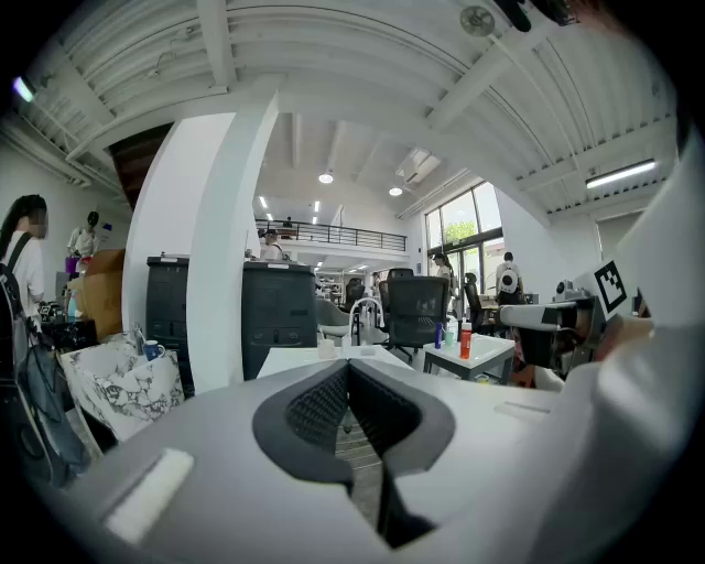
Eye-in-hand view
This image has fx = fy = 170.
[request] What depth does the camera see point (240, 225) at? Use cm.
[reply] 80.3 cm
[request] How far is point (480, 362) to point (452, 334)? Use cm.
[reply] 36.0 cm
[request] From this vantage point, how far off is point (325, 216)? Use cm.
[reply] 654.5 cm
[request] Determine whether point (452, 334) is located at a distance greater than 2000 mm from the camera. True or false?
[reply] false
